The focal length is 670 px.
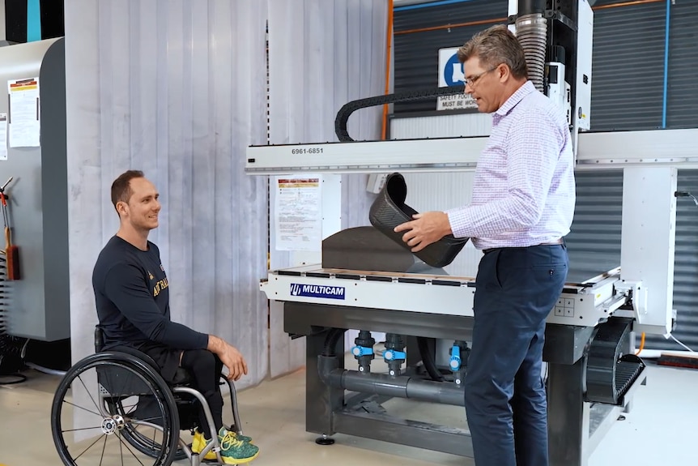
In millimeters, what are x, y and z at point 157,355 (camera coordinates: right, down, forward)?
(-705, 450, 2461)

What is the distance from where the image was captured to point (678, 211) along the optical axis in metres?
4.78

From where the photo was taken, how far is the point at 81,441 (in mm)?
3102

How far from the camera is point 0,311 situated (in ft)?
12.3

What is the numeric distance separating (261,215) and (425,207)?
5.39ft

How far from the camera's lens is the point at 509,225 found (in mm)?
1795

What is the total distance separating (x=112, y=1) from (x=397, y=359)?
2.13 m

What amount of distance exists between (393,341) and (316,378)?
45 cm

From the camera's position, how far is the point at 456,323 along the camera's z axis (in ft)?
8.66

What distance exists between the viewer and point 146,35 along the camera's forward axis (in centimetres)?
333

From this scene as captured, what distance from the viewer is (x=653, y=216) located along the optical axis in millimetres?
2592

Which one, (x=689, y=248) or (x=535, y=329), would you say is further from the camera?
(x=689, y=248)

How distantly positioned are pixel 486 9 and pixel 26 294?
157 inches

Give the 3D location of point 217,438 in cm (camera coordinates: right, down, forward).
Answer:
(-47, 74, 240)

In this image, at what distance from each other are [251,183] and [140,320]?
1.78m

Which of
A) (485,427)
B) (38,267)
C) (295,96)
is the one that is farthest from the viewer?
(295,96)

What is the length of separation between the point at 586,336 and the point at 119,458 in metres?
2.03

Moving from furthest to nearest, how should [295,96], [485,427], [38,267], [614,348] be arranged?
[295,96], [38,267], [614,348], [485,427]

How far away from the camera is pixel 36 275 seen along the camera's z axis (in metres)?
3.61

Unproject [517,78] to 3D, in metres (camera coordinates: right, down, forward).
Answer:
(0.49, -0.44, 1.92)

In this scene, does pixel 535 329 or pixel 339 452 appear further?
pixel 339 452

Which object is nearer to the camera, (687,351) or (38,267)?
(38,267)

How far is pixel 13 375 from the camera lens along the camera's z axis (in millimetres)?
4191
